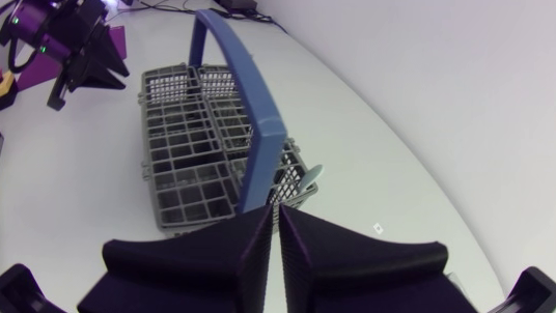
Which is closer to the camera if you compare the point at <382, 171> and the point at <249, 34>?
the point at <382, 171>

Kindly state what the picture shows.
The picture shows a greyish lattice basket with a blue handle on a pale surface, with dark robotic grippers at the bottom and upper left.

In this picture, how far from the camera is the handle @ <242, 77>?
13.6 cm

How far back is the point at <463, 210> relative to the point at <162, 218>, as seen by the camera?
29.4 cm

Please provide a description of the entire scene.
A greyish lattice basket with a broad blue handle arching over it rests on a pale surface, and a light-coloured, rounded object protrudes from its right side. Dark gripper fingers extend across the bottom of the view, while another dark mechanical gripper appears at the upper left. Dark cables and part of a purplish-red object are visible near the top and left edges.

As seen in the photo, which lies farther from the camera: the point at <393, 115> or the point at <214, 103>?
the point at <393, 115>

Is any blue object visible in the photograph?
Yes, there is one.

